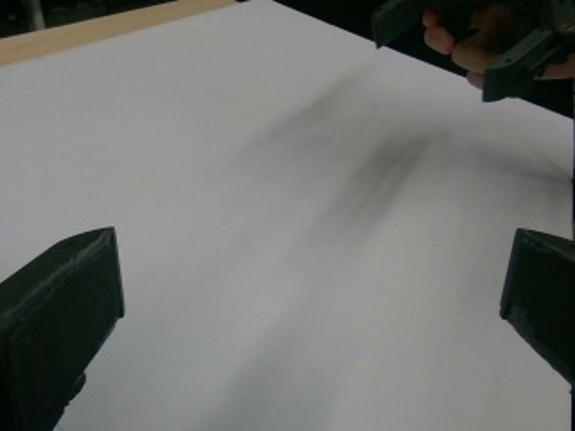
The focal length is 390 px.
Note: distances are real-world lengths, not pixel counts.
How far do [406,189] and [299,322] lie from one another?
0.563ft

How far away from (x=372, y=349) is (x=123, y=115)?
27.4cm

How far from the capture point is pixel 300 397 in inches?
7.78

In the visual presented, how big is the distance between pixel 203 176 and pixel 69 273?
237 millimetres

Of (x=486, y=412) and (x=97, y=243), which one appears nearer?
(x=97, y=243)

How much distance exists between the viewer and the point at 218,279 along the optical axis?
0.237 m

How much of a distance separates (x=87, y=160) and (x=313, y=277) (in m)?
0.188

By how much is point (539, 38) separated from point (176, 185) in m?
0.243

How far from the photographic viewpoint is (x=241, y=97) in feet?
1.294

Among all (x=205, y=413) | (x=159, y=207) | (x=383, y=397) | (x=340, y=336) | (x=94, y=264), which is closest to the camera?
(x=94, y=264)

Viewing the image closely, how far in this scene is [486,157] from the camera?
40.8cm

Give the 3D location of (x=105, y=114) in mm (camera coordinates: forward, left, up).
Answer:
(330, 157, 87)

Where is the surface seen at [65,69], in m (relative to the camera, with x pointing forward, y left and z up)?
(0.368, 0.214, 0.141)

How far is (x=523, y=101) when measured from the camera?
536 millimetres

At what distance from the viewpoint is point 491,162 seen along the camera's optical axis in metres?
0.403

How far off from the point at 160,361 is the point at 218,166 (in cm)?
16.4

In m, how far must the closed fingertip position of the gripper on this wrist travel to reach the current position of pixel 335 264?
0.155

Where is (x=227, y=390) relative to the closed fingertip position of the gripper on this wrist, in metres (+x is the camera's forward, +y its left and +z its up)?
(0.078, 0.036, -0.079)

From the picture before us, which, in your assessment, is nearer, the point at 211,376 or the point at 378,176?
the point at 211,376

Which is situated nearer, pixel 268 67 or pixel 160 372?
pixel 160 372

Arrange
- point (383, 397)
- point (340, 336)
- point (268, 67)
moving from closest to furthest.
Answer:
point (383, 397)
point (340, 336)
point (268, 67)

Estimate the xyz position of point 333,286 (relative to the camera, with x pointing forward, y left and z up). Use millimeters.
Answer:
(252, -29, -46)

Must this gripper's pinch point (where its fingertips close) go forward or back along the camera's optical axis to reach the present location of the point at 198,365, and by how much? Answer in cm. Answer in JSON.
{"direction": "forward", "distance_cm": 8.4}

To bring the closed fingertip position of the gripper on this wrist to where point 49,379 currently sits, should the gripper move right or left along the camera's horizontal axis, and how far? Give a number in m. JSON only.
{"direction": "left", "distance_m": 0.045}

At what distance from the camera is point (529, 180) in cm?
39.2

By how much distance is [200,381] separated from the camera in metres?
0.192

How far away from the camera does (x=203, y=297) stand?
0.226 metres
